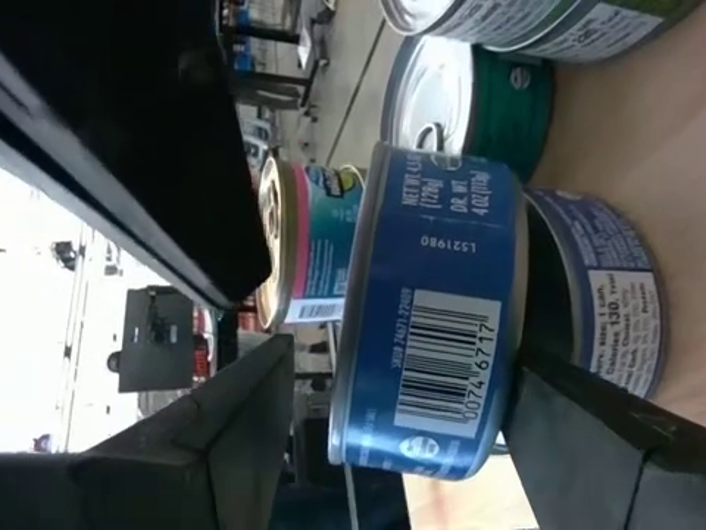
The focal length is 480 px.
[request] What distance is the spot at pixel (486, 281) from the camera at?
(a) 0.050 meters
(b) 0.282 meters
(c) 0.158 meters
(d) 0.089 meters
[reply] (d) 0.089 meters
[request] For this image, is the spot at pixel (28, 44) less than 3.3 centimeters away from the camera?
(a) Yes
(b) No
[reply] (b) No
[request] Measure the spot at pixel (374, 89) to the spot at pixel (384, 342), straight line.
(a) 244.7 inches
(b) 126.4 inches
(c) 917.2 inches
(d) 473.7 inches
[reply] (b) 126.4 inches
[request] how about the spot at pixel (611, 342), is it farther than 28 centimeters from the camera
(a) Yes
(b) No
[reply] (b) No
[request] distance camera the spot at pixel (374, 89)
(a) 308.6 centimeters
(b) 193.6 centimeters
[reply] (a) 308.6 centimeters
